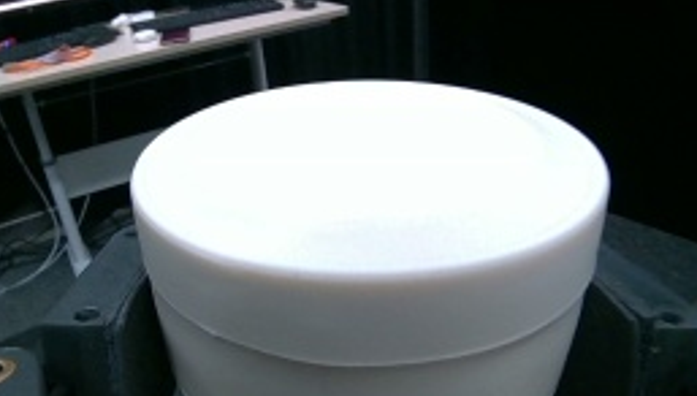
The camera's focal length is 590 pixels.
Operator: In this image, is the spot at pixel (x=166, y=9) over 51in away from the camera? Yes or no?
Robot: Yes
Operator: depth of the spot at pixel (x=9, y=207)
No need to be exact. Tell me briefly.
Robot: From the lens, the spot at pixel (x=9, y=207) is about 195cm away.
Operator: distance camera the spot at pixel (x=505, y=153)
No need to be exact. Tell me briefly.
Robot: The spot at pixel (x=505, y=153) has a depth from the camera of 7cm.
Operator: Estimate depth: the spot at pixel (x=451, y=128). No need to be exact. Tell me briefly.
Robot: Seen from the camera, the spot at pixel (x=451, y=128) lies at a depth of 8cm.
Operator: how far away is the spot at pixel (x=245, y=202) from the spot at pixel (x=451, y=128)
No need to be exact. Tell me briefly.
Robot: Between the spot at pixel (x=451, y=128) and the spot at pixel (x=245, y=202), the distance is 3cm.
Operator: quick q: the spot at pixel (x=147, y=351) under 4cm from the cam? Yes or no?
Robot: No
